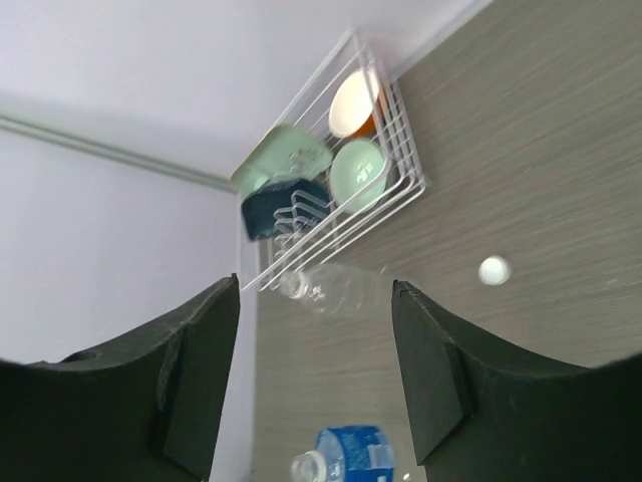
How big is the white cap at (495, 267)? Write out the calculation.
Actual size ~ 3.2 cm
Endpoints: (495, 256), (495, 284)
Size in the image = 284 - 256 = 28 px
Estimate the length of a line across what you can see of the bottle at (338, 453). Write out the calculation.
Actual size ~ 9.2 cm
Endpoints: (302, 453), (392, 453)
Size in the image = 392 - 302 = 90 px
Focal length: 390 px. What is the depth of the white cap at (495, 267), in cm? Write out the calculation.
Depth = focal length * actual size / size in the image = 390 * 3.2 / 28 = 44.6 cm
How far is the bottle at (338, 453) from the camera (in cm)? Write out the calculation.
Depth = focal length * actual size / size in the image = 390 * 9.2 / 90 = 39.9 cm
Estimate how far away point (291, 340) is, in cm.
78.8
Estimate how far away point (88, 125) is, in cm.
84.4
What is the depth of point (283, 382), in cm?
78.4
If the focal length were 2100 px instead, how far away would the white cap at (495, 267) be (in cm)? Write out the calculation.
Depth = focal length * actual size / size in the image = 2100 * 3.2 / 28 = 240.0 cm
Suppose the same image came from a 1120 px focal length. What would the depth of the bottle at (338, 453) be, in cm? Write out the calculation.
Depth = focal length * actual size / size in the image = 1120 * 9.2 / 90 = 114.5 cm
